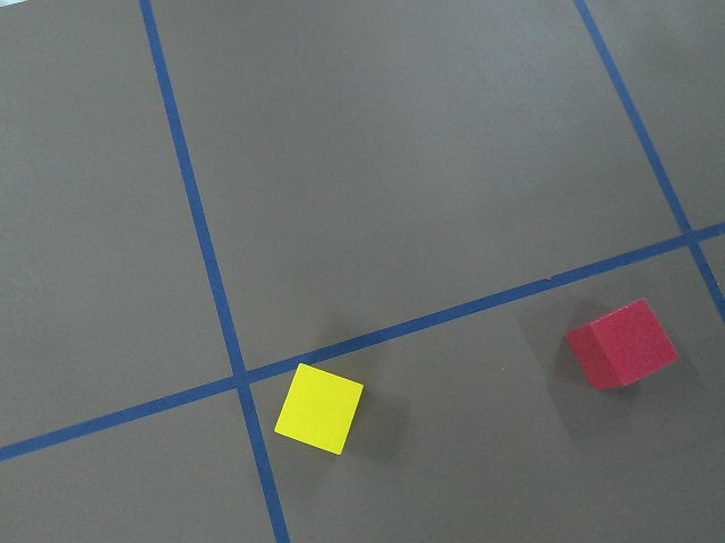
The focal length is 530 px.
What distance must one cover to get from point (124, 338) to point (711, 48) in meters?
0.606

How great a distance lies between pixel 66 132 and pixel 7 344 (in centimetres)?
19.1

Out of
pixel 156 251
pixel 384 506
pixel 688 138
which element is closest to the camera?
pixel 384 506

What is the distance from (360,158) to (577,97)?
212 mm

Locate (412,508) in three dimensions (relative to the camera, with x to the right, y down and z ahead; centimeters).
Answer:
(3.9, 18.3, 41.0)

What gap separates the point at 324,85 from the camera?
48.8 centimetres

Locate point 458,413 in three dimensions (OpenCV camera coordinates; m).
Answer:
(0.078, 0.114, 0.427)

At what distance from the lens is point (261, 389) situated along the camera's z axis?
1.401 ft

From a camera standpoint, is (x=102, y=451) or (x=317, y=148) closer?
(x=102, y=451)

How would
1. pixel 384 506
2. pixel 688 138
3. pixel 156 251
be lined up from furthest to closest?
pixel 688 138 → pixel 156 251 → pixel 384 506

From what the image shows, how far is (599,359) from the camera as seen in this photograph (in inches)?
15.88

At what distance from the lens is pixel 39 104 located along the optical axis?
0.477 m

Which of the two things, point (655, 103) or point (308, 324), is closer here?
point (308, 324)

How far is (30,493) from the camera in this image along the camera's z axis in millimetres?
405

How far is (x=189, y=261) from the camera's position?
0.449 meters

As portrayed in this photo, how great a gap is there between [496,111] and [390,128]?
101mm

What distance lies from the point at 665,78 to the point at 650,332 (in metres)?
0.262

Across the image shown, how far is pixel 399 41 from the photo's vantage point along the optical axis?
1.642ft

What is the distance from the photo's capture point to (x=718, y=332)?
44.6 cm

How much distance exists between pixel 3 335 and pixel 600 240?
512 mm

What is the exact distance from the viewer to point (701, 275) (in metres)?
0.457

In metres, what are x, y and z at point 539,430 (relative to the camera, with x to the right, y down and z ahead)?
(0.143, 0.127, 0.425)

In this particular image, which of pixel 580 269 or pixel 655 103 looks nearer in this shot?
pixel 580 269
